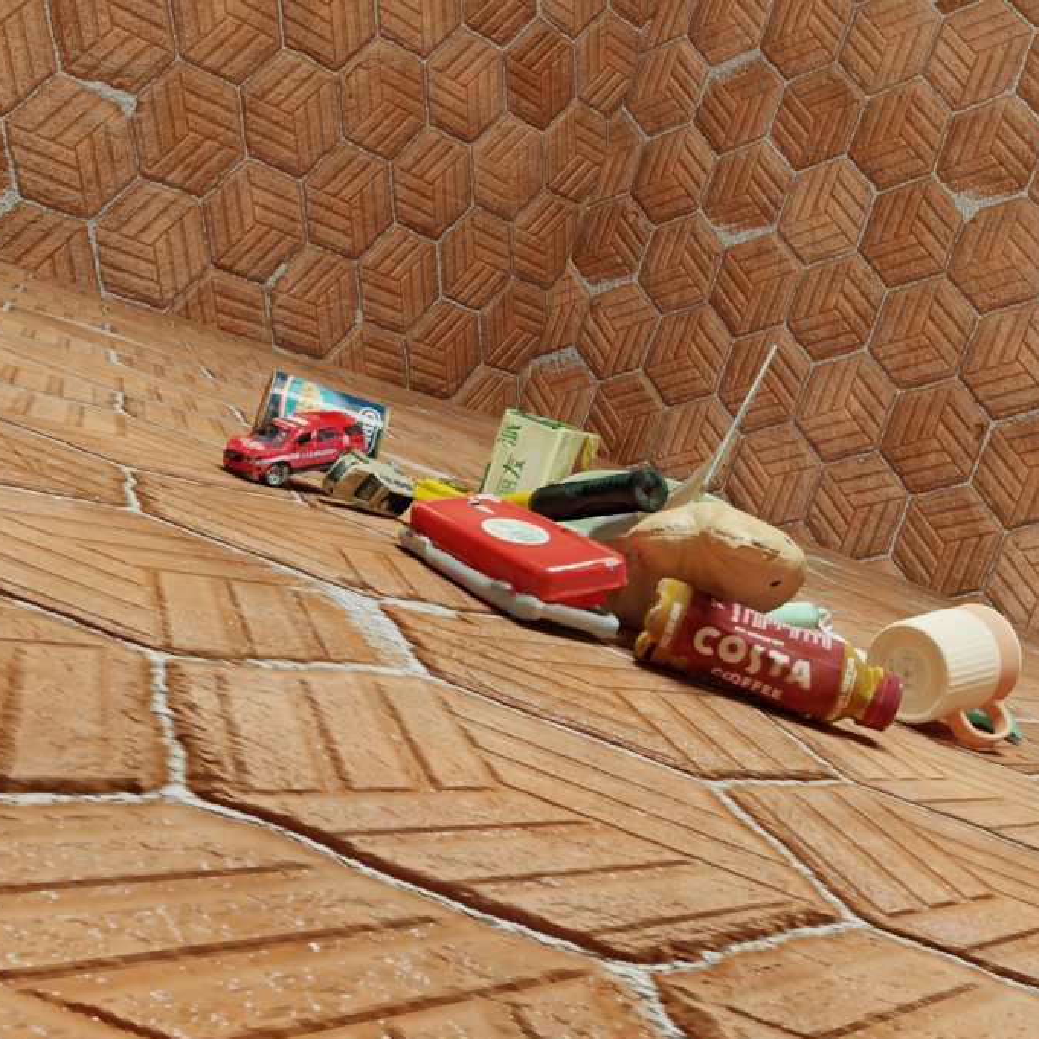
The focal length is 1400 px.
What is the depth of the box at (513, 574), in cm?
97.8
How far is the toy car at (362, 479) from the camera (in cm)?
113.1
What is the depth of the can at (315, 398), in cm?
130.0
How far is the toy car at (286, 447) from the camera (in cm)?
111.7
